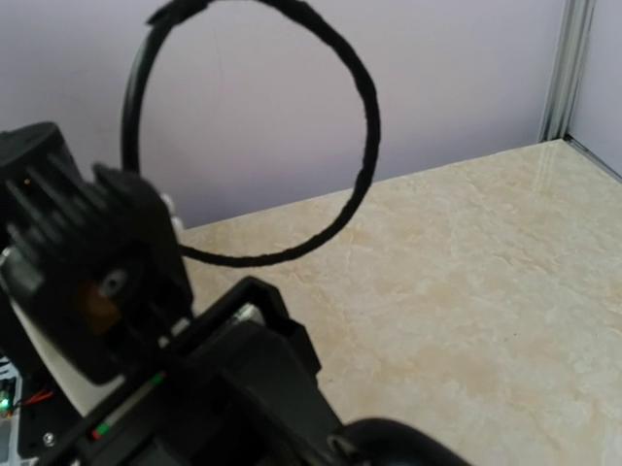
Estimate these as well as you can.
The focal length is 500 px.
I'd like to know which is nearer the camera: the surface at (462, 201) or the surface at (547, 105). the surface at (462, 201)
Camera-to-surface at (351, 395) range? ~0.429 m
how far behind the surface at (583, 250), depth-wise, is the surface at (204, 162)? ~0.092 m
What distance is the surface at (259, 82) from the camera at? ~0.591 m
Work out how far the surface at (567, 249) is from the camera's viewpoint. ~0.549 m
